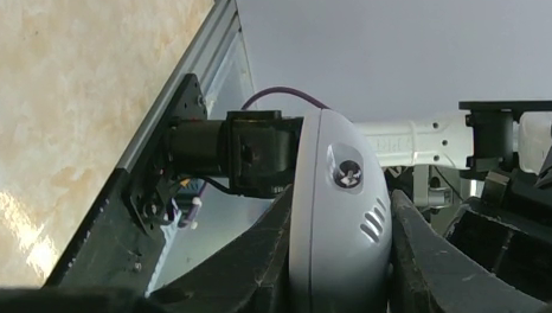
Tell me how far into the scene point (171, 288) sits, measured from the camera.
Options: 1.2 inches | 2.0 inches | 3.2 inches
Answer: 3.2 inches
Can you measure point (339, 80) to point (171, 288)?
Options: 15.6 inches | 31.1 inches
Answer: 31.1 inches
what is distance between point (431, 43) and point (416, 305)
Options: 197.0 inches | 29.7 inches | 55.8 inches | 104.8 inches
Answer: 29.7 inches
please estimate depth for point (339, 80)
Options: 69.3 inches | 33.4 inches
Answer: 33.4 inches
